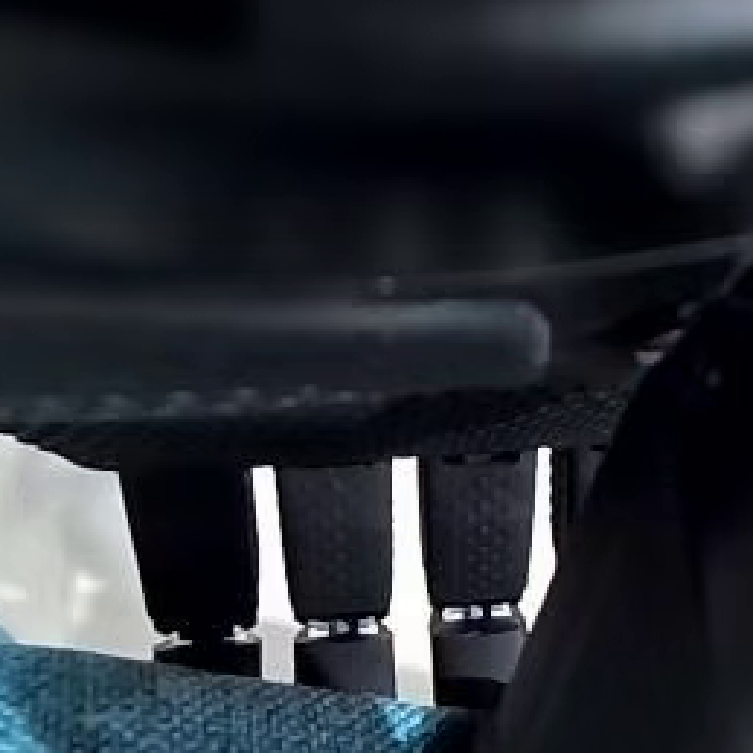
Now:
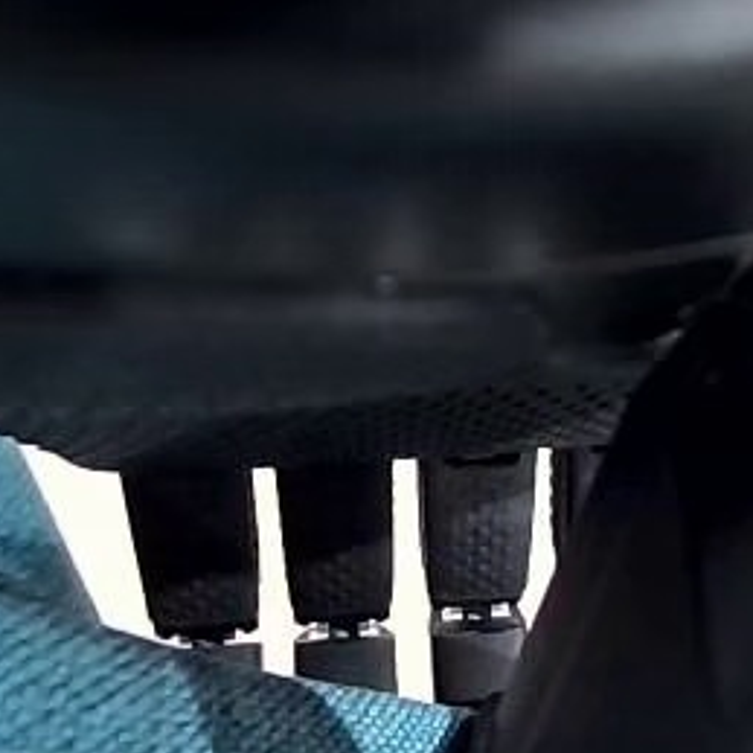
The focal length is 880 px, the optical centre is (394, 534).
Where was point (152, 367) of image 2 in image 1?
on the gripper
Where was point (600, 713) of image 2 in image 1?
on the gripper
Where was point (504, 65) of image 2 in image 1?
moved
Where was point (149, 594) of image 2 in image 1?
on the gripper
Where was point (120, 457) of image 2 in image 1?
on the gripper
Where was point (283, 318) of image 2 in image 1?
on the gripper
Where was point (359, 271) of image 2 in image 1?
on the gripper
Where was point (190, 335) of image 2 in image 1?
on the gripper
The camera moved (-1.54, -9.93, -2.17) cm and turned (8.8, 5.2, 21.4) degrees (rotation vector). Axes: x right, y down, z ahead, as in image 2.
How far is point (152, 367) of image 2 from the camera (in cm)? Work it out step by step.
Same point in image 1: it moves with the camera, so can't triangulate
Depth by eye: about 6.9 cm
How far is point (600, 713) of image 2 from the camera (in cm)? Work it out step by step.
Same point in image 1: it moves with the camera, so can't triangulate
Depth by eye: about 6.9 cm
